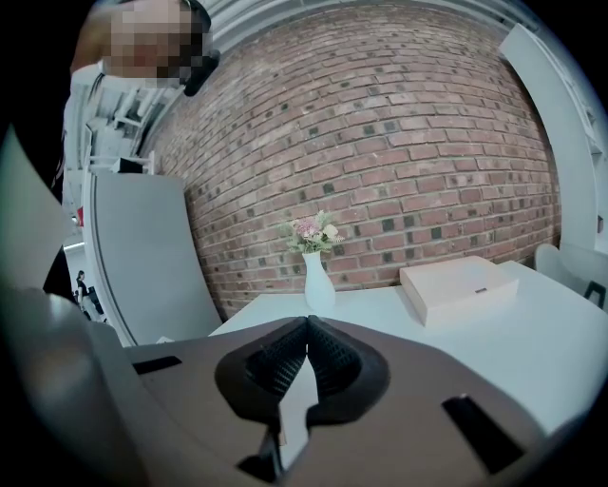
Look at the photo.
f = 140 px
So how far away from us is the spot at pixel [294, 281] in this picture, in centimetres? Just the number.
65.5
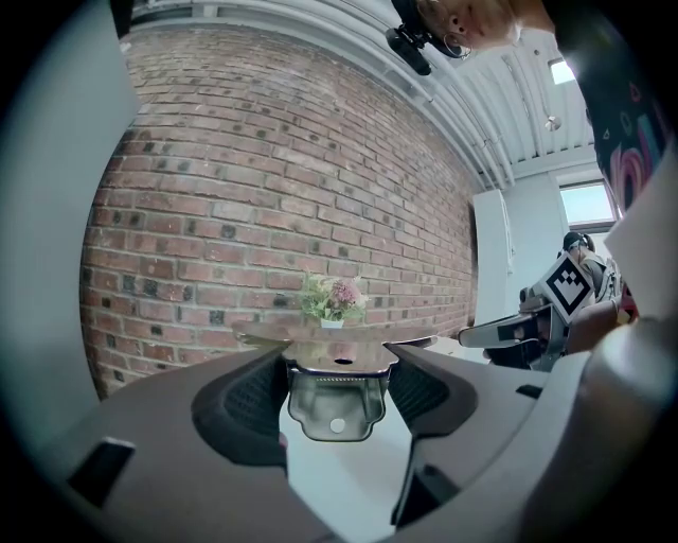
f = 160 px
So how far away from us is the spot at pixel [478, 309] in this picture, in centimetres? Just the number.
111.3
